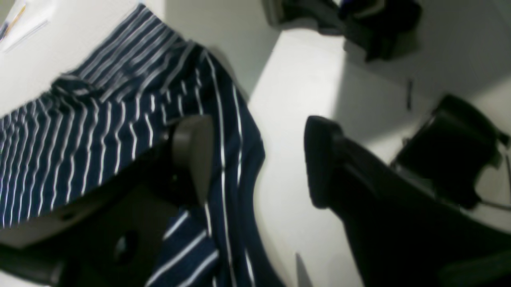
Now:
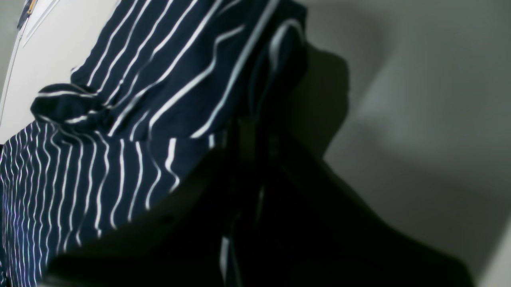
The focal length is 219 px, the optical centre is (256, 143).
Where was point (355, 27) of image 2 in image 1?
[221, 52]
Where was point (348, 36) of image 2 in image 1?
[219, 55]
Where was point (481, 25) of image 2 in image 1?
[251, 53]
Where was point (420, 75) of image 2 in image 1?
[237, 66]
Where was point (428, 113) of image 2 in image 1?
[238, 75]
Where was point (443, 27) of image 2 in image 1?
[243, 53]
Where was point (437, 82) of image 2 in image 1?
[240, 67]
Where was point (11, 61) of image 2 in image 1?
out of view
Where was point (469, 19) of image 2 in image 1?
[248, 52]
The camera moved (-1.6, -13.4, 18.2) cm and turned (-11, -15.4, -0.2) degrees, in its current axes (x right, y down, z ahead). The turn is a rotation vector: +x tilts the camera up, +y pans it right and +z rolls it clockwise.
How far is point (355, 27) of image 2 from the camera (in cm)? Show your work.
In image 1: (221, 52)
Lens distortion: small
With the camera's turn undone = (221, 52) rotated by (11, 15.4, 0.2) degrees = (280, -2)
Parallax in x = 280 - 355 = -75 px
Pixels from centre = 280 - 256 = 24 px
Depth = (focal length · move right - pixels from centre · move ahead) / parallax = (219 · (-1.6) - 24 · 18.2) / (-75) = (-350.4 - 436.8) / (-75) = -787.2 / (-75) = 10.5 cm
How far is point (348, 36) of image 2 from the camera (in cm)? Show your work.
In image 1: (219, 55)
Lens distortion: small
With the camera's turn undone = (219, 55) rotated by (11, 15.4, 0.2) degrees = (278, 2)
Parallax in x = 278 - 348 = -70 px
Pixels from centre = 278 - 256 = 22 px
Depth = (focal length · move right - pixels from centre · move ahead) / parallax = (219 · (-1.6) - 22 · 18.2) / (-70) = (-350.4 - 400.4) / (-70) = -750.8 / (-70) = 10.7 cm
